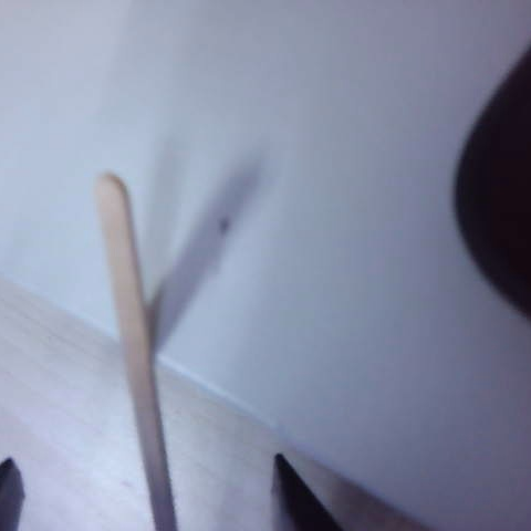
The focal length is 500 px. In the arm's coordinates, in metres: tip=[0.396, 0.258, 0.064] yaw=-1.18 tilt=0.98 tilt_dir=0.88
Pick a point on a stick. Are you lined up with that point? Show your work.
Stick: at (136, 354)
Where the gripper would land if lowered straight down: (258, 447)
Gap right in the image ≈ 0.012 m (as if seen from straight overhead; perspective puts the point's pixel left of the landing spot)
Gap up in the image ≈ 0.018 m
Image right, in the arm's axes = (cos(yaw), sin(yaw)) = (cos(-1.18), sin(-1.18)) = (0.381, -0.925)
Image up, in the arm's axes = (-sin(yaw), cos(yaw)) = (0.925, 0.381)
Move = gap right × image right + gap up × image up = 0.012 × (0.381, -0.925) + 0.018 × (0.925, 0.381) = (0.021, -0.004) m
Goal = tip + move = (0.396, 0.258) + (0.021, -0.004) = (0.417, 0.254) m
Distance to move = √(0.021² + (-0.004)²) = 0.021 m
Lined up (within 0.02 m)? 0.021 ≥ 0.02, so no
